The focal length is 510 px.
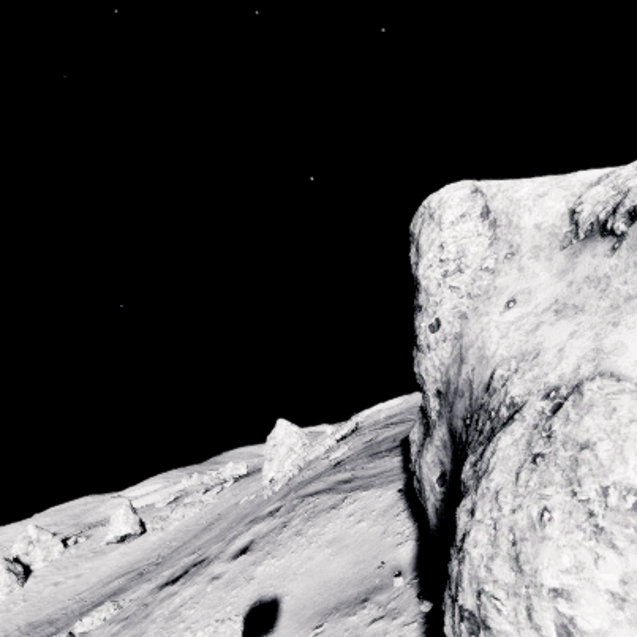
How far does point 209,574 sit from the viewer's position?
6.76m

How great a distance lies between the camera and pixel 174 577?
759 centimetres

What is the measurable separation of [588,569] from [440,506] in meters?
1.63

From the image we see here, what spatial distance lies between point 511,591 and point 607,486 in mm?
383

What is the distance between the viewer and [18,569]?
34124mm

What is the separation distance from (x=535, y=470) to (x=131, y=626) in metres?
7.20

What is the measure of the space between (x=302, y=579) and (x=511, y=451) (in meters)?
4.39

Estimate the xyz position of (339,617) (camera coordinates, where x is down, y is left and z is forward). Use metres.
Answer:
(2.54, -0.13, 4.42)

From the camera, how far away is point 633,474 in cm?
132

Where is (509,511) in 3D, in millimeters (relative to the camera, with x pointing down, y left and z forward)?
(547, -526, 1535)

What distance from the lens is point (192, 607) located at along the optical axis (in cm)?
613

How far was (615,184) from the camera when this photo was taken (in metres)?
2.27

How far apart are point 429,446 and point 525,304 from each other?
1029 millimetres

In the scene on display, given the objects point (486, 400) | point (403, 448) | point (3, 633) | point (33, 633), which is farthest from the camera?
point (3, 633)

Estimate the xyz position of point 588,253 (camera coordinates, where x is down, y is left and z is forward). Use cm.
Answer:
(-26, -104, 214)

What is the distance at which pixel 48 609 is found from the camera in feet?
95.7

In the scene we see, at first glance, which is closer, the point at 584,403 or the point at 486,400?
the point at 584,403

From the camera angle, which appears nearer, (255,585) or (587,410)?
(587,410)

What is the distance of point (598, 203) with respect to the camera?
2269 millimetres

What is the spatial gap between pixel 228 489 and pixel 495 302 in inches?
1550

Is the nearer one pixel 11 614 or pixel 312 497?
pixel 312 497

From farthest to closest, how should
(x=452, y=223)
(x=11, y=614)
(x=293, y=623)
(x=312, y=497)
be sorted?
(x=11, y=614)
(x=312, y=497)
(x=293, y=623)
(x=452, y=223)

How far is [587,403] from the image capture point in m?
1.52
